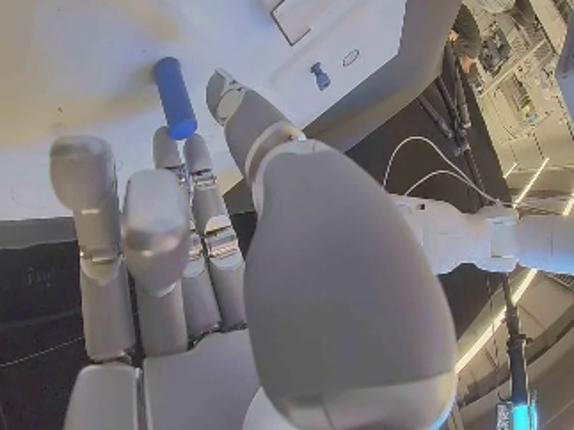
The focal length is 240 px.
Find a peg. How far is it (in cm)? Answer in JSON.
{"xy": [175, 96], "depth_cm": 12.4}
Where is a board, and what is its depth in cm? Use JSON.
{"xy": [80, 27], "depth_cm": 8.8}
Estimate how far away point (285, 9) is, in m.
0.13
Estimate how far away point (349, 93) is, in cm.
34.2
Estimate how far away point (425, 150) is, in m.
0.65
